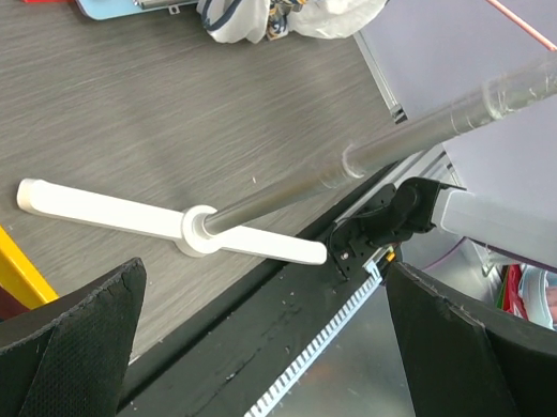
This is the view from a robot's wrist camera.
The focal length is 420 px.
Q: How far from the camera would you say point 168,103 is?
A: 51.0 cm
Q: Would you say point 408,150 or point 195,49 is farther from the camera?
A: Point 195,49
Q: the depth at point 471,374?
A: 8.6 cm
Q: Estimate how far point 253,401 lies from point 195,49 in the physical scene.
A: 44.8 cm
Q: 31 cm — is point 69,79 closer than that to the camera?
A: No
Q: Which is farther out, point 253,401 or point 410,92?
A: Point 410,92
